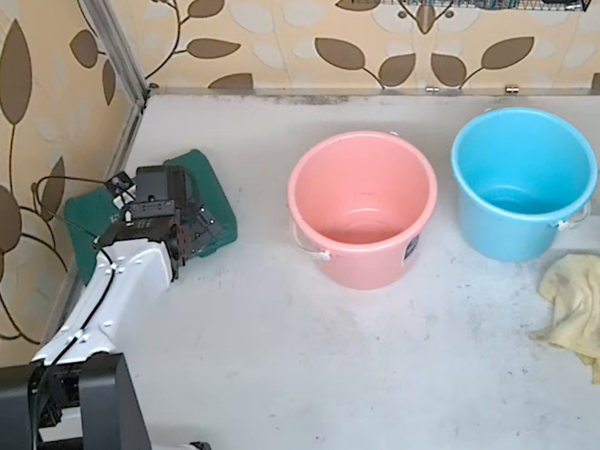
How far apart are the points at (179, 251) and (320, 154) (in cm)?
29.8
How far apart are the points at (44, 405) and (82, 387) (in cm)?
5.9
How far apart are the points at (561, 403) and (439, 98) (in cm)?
61.5
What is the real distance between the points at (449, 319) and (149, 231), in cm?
49.2
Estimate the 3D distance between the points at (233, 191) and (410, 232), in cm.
41.7
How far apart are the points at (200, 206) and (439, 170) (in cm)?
34.8
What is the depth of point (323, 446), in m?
0.811
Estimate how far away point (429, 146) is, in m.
0.906
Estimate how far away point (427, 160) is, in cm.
89.0
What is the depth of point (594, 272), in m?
0.877
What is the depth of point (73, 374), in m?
0.449
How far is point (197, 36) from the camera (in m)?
1.155
